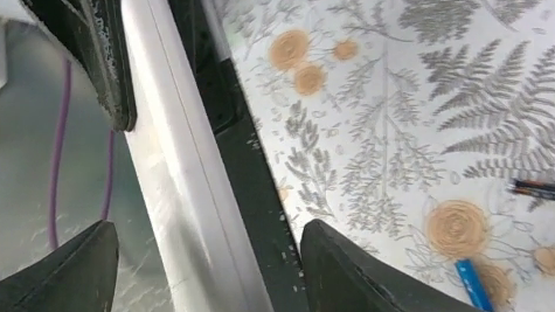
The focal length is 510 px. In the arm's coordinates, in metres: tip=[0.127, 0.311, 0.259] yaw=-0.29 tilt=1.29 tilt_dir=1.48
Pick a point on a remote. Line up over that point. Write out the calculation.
Remote: at (191, 221)
Spot straight below the gripper: (208, 230)
Offset right in the picture: about -0.001 m
Offset up in the picture: about 0.001 m
Picture right, in the arm's axes = (cos(yaw), sin(yaw)) = (cos(-0.29), sin(-0.29)) = (0.958, -0.286)
Picture up, in the arm's axes = (-sin(yaw), cos(yaw)) = (0.286, 0.958)
Move = offset right * picture right + offset up * picture up = -0.001 * (0.958, -0.286) + 0.001 * (0.286, 0.958) = (-0.001, 0.001) m
Goal = tip + move = (0.127, 0.311) + (-0.001, 0.001) = (0.126, 0.312) m
Distance to move = sqrt((-0.001)^2 + 0.001^2) = 0.001 m
Already lined up (within 0.02 m)? 0.001 < 0.02, so yes
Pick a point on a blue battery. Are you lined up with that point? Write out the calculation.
Blue battery: at (473, 284)
Spot straight below the gripper: (208, 230)
Offset right in the picture: about 0.031 m
Offset up in the picture: about 0.007 m (as if seen from straight overhead; perspective puts the point's pixel below the landing spot)
Picture right, in the arm's axes = (cos(yaw), sin(yaw)) = (cos(-0.29), sin(-0.29)) = (0.958, -0.286)
Picture up, in the arm's axes = (-sin(yaw), cos(yaw)) = (0.286, 0.958)
Move = offset right * picture right + offset up * picture up = 0.031 * (0.958, -0.286) + 0.007 * (0.286, 0.958) = (0.032, -0.002) m
Goal = tip + move = (0.127, 0.311) + (0.032, -0.002) = (0.159, 0.309) m
Distance to move = sqrt(0.032^2 + (-0.002)^2) = 0.032 m
Lined up (within 0.02 m)? 0.032 >= 0.02, so no
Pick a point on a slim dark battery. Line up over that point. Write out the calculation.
Slim dark battery: at (538, 186)
Spot straight below the gripper: (208, 230)
Offset right in the picture: about 0.078 m
Offset up in the picture: about 0.063 m
Picture right, in the arm's axes = (cos(yaw), sin(yaw)) = (cos(-0.29), sin(-0.29)) = (0.958, -0.286)
Picture up, in the arm's axes = (-sin(yaw), cos(yaw)) = (0.286, 0.958)
Move = offset right * picture right + offset up * picture up = 0.078 * (0.958, -0.286) + 0.063 * (0.286, 0.958) = (0.093, 0.038) m
Goal = tip + move = (0.127, 0.311) + (0.093, 0.038) = (0.220, 0.349) m
Distance to move = sqrt(0.093^2 + 0.038^2) = 0.100 m
Already lined up (within 0.02 m)? 0.100 >= 0.02, so no
